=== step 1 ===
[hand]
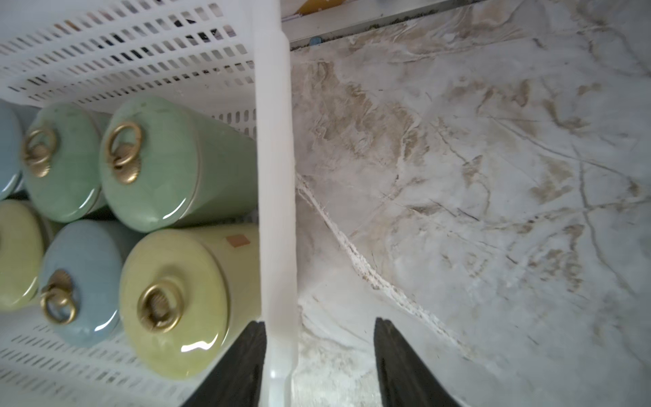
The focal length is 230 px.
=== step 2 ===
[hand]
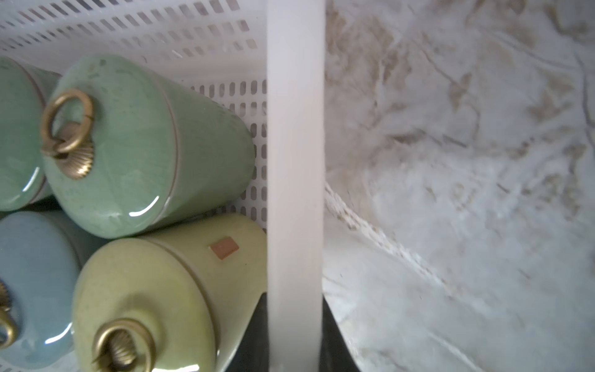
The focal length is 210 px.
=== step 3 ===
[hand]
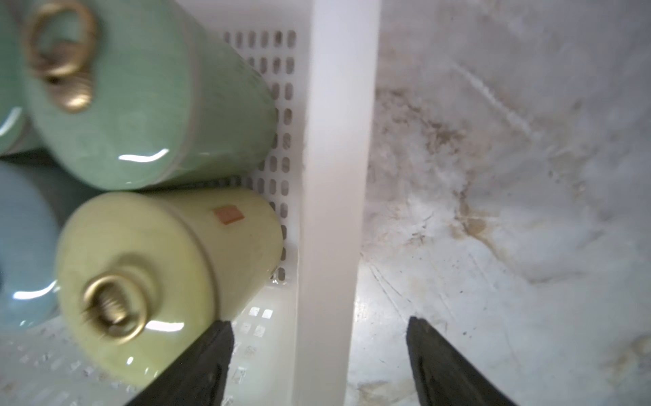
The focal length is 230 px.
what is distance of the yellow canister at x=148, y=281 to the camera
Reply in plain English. It's 8.2 centimetres away.
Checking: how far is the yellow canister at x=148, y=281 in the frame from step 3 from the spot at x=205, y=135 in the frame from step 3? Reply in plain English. I get 5.5 centimetres.
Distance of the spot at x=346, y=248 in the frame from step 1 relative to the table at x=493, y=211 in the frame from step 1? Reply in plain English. Around 11.4 centimetres.
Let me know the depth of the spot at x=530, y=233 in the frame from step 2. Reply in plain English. It's roughly 13.5 centimetres from the lens.
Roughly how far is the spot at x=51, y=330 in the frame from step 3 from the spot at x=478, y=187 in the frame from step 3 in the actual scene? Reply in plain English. Close to 29.5 centimetres.
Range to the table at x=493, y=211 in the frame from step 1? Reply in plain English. It's roughly 16.9 centimetres from the lens.
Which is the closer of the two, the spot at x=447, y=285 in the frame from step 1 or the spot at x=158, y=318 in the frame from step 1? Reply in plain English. The spot at x=158, y=318 in the frame from step 1 is nearer the lens.
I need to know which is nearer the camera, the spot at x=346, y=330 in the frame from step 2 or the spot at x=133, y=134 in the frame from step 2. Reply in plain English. That would be the spot at x=133, y=134 in the frame from step 2.
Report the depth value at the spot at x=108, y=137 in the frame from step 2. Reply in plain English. Looks like 8.6 centimetres.
